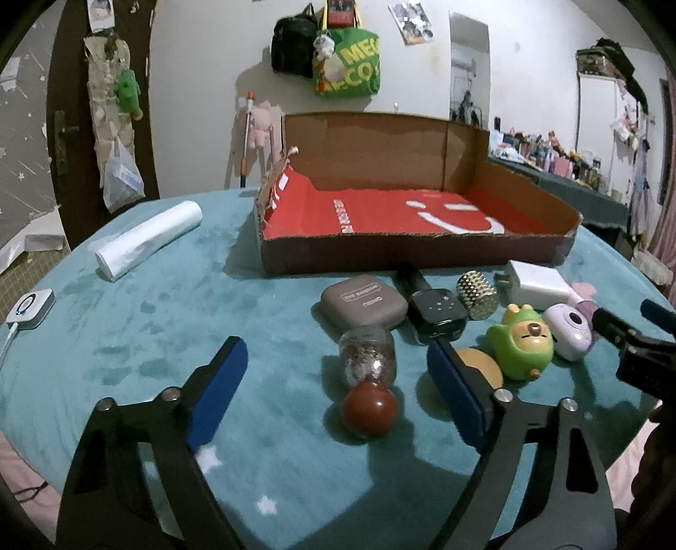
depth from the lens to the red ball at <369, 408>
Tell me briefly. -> Estimated at 0.097 metres.
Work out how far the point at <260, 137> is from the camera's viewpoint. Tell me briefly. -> 1.147 metres, roughly.
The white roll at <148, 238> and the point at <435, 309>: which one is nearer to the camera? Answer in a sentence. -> The point at <435, 309> is closer.
